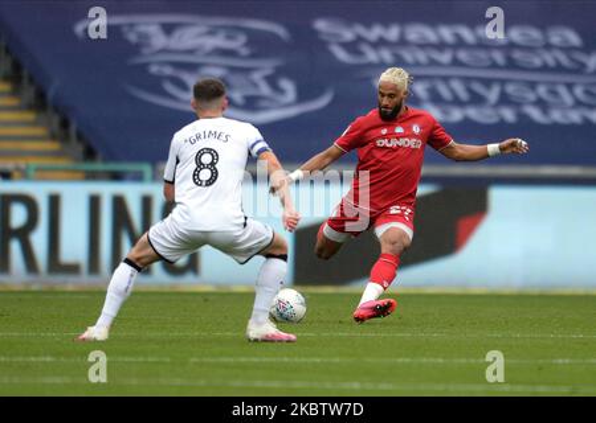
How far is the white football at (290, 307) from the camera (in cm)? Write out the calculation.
Edges: (270, 306), (306, 306)
True size: about 29.8 cm
Size in pixels = 306 - 270 = 36 px
Focal length: about 1510 px
Depth = focal length * true size / size in pixels = 1510 * 29.8 / 36 = 1249.9 cm
